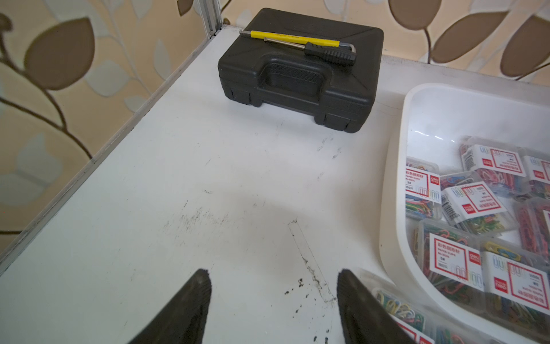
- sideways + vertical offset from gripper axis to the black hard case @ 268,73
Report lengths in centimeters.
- 0.9 centimeters left and 8.1 centimeters up
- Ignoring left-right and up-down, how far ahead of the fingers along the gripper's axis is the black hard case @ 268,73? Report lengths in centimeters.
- 26.5 centimeters
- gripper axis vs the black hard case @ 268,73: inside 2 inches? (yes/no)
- No
